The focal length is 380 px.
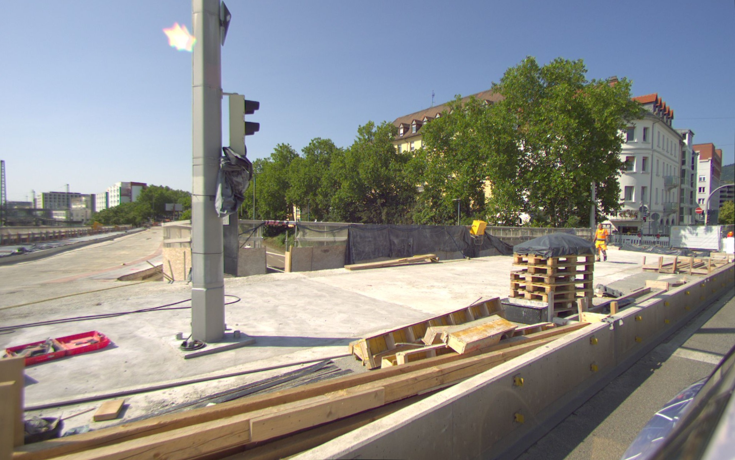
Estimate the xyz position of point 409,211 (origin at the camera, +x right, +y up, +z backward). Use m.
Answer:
(5.86, 1.66, -47.54)

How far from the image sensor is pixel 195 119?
15.9 feet

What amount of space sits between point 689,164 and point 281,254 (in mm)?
69094

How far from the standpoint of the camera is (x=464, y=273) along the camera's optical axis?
11.9 m

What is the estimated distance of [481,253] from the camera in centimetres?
1943

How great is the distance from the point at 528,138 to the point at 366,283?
94.9ft

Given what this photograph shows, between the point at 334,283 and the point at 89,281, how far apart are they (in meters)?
6.98

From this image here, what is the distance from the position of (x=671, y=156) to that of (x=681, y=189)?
368 inches

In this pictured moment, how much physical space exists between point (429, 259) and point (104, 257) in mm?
16428

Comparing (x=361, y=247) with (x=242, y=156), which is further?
(x=361, y=247)

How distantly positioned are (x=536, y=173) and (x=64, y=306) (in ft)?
112

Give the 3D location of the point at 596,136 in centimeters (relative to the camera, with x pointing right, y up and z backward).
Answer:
(1865, 685, -3034)

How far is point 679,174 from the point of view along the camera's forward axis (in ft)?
161

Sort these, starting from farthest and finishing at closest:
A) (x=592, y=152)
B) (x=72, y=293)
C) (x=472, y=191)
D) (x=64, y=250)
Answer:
(x=472, y=191), (x=592, y=152), (x=64, y=250), (x=72, y=293)

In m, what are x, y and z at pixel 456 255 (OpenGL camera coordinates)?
(4.46, -1.37, -18.04)

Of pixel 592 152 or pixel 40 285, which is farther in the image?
pixel 592 152

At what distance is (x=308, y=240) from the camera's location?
12.3 metres

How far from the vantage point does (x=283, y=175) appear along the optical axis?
76.3 m

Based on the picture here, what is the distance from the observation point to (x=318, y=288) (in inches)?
341

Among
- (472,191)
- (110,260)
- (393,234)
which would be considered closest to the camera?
(393,234)

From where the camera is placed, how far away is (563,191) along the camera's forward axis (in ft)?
104

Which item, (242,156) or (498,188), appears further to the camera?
(498,188)

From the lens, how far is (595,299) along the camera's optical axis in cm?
801
